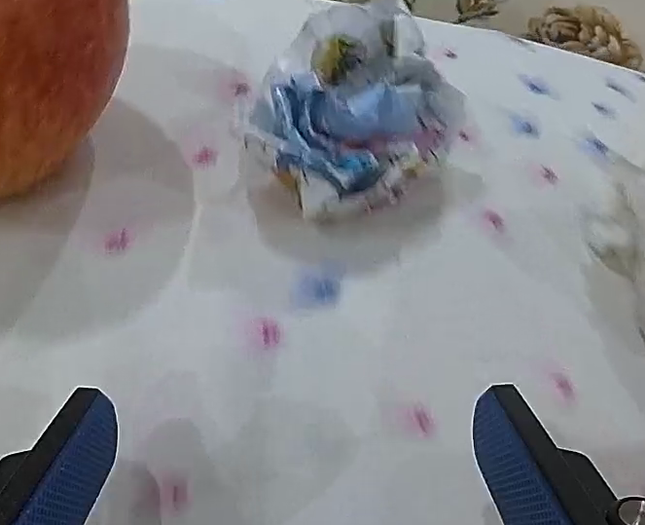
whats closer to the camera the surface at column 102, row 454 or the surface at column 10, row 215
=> the surface at column 102, row 454
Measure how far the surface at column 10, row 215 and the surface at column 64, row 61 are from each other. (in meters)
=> 0.054 m
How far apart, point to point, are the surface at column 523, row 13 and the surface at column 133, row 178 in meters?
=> 0.711 m
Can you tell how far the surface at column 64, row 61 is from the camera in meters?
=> 0.129 m
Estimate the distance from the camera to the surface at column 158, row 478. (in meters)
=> 0.124 m
